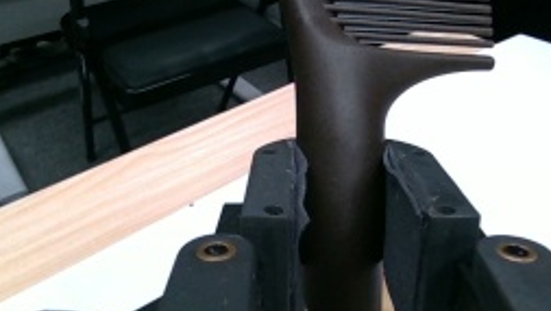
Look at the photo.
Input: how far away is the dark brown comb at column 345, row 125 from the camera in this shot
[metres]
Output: Approximately 0.100 metres.
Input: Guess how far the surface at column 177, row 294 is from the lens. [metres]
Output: Approximately 0.065 metres.
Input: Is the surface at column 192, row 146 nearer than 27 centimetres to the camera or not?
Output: No.
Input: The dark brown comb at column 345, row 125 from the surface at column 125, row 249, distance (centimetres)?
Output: Approximately 20.1 centimetres.
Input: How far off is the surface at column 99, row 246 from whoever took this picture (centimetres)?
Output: Approximately 29.3 centimetres.
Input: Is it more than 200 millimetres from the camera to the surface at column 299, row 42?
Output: No.
